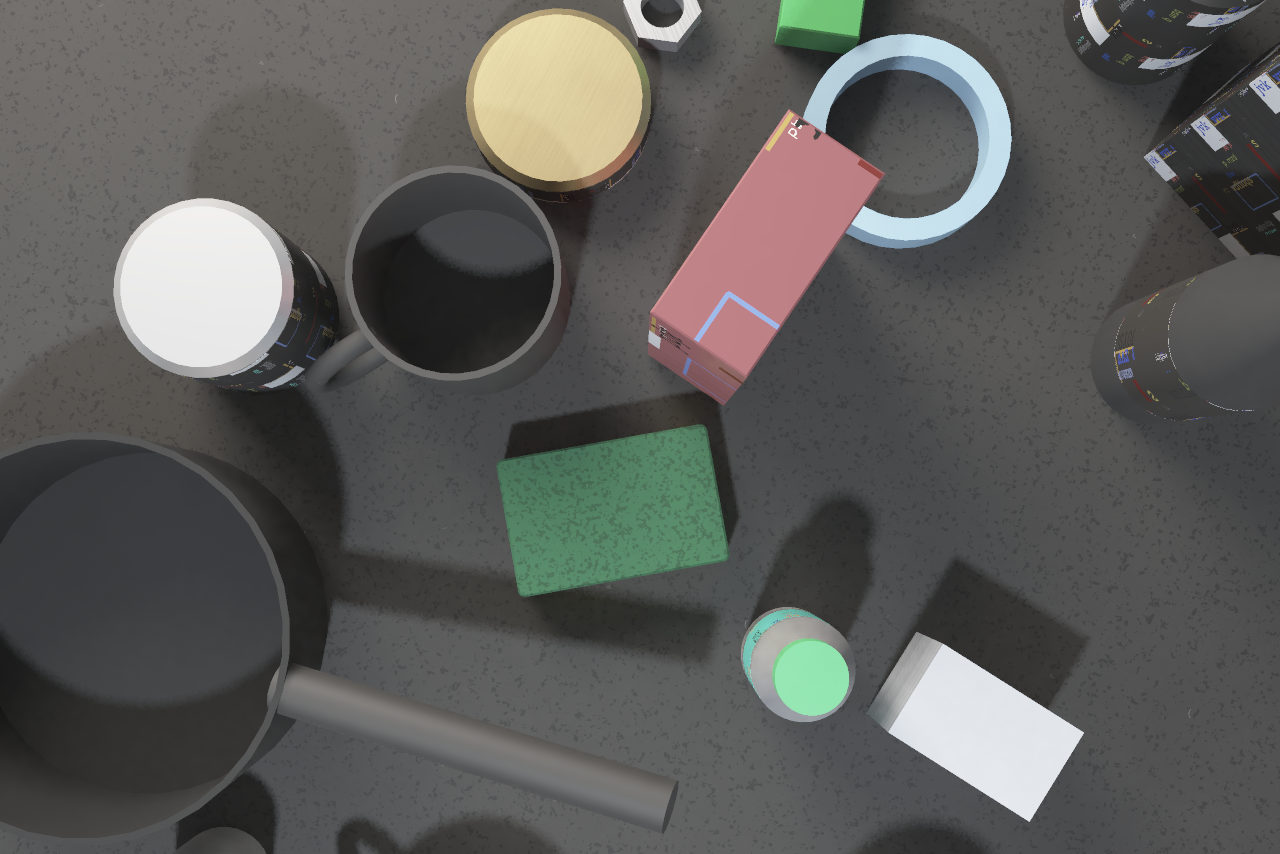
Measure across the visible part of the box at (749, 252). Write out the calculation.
Actual size ≈ 4.3 cm
Edge pixels: (709, 225), (805, 290)
Size in pixels = √((805 − 709)² + (290 − 225)²) = 116 px
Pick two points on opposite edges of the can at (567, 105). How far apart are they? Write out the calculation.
Actual size ≈ 8.4 cm
Edge pixels: (466, 105), (650, 105)
Size in pixels = 650 − 466 = 184 px
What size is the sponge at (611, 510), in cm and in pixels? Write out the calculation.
Actual size ≈ 9.7 cm
Edge pixels: (507, 529), (717, 491)
Size in pixels = √((717 − 507)² + (529 − 491)²) = 213 px
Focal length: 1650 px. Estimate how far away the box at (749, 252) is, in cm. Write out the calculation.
Depth = focal length × actual size ÷ size in pixels = 1650 × 4.3 ÷ 116 = 61.2 cm
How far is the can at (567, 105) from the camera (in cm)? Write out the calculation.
Depth = focal length × actual size ÷ size in pixels = 1650 × 8.4 ÷ 184 = 75.3 cm
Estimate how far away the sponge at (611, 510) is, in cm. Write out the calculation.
Depth = focal length × actual size ÷ size in pixels = 1650 × 9.7 ÷ 213 = 75.1 cm
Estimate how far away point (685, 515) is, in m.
0.744
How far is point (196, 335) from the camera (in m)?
0.670
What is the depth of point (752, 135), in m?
0.785
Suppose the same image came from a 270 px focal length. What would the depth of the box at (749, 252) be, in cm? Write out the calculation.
Depth = focal length × actual size ÷ size in pixels = 270 × 4.3 ÷ 116 = 10.0 cm
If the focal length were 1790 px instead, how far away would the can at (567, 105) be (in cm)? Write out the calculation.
Depth = focal length × actual size ÷ size in pixels = 1790 × 8.4 ÷ 184 = 81.7 cm
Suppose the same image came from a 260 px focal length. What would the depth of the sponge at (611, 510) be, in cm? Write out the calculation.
Depth = focal length × actual size ÷ size in pixels = 260 × 9.7 ÷ 213 = 11.8 cm
